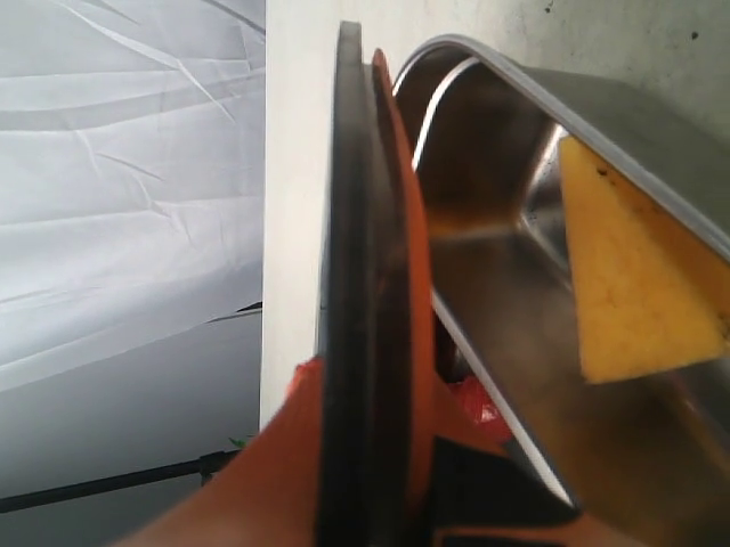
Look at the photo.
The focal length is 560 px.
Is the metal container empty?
No, there is a yellow piece inside it.
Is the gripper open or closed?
The gripper looks closed, with its fingers together.
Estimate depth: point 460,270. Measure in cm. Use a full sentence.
From where the picture was taken, point 460,270 is about 20.0 centimeters away.
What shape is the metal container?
It is rectangular with rounded corners.
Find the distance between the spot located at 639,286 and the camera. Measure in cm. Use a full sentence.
Along the camera's viewing axis, the spot located at 639,286 is 13.9 centimeters out.
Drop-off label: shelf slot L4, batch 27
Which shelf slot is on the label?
The label says shelf slot L4.
